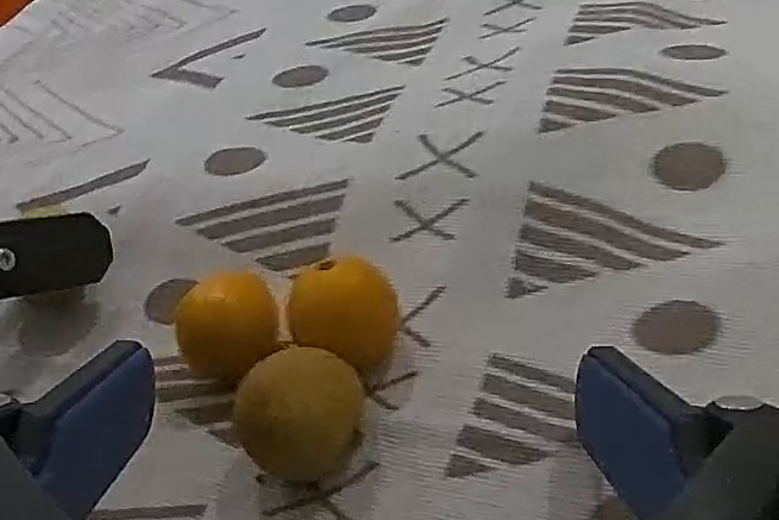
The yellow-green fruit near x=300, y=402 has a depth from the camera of 16.3cm.
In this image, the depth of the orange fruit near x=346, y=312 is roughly 18.2cm.
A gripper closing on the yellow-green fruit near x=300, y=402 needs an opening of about 2.5cm.
